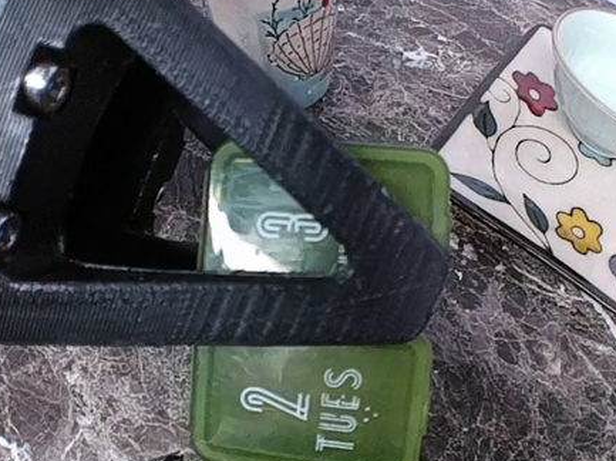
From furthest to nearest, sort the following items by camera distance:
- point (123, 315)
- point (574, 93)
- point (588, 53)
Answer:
point (588, 53) > point (574, 93) > point (123, 315)

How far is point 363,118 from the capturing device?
31.7cm

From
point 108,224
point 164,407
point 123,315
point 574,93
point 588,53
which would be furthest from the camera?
point 588,53

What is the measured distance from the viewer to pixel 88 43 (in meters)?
0.060

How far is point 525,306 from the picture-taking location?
0.246 metres

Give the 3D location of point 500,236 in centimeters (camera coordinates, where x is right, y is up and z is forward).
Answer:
(11.2, -0.4, 26.9)

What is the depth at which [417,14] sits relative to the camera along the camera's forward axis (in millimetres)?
380

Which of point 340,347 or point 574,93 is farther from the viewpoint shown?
point 574,93

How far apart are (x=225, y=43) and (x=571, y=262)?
0.239 m

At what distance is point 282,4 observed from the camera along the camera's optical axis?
0.240 meters

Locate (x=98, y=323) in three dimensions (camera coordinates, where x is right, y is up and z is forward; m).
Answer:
(-0.030, -0.013, 0.064)

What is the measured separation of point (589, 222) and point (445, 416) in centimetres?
14.6

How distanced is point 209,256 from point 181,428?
0.168 m

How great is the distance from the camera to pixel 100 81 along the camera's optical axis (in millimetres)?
66

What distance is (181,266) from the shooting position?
103 mm

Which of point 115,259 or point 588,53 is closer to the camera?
point 115,259

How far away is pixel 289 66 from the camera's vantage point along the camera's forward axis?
0.282 m

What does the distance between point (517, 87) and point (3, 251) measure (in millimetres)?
333

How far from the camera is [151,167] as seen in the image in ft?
0.342

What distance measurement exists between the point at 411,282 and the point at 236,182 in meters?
0.034

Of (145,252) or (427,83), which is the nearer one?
(145,252)

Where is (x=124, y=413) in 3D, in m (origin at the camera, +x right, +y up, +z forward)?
(-0.091, -0.092, 0.221)

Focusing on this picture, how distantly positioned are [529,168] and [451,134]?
0.055 m
